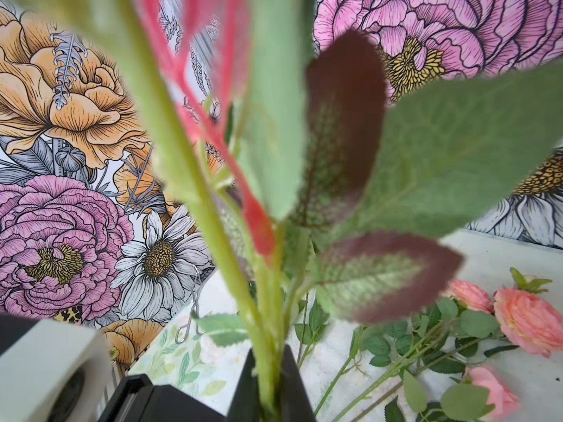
extra depth of the spot at column 84, row 196 over the spot at column 329, row 384: 11 centimeters.
3D distance between the spot at column 481, row 274 and the spot at column 25, row 15: 91 centimeters.
camera depth of the spot at column 482, row 253: 46 centimeters.
